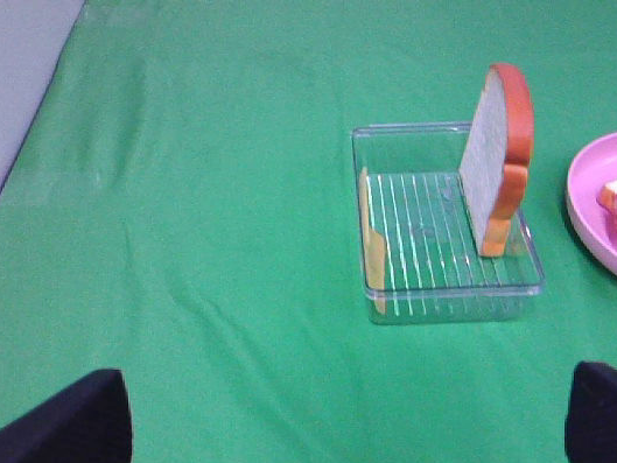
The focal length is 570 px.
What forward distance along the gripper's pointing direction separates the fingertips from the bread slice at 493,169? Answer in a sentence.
The approach depth from the fingertips to the bread slice at 493,169 is about 13.2in.
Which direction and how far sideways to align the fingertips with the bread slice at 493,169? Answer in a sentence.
Lining my fingers up with the bread slice at 493,169 takes a sideways move of 4.6in to the right.
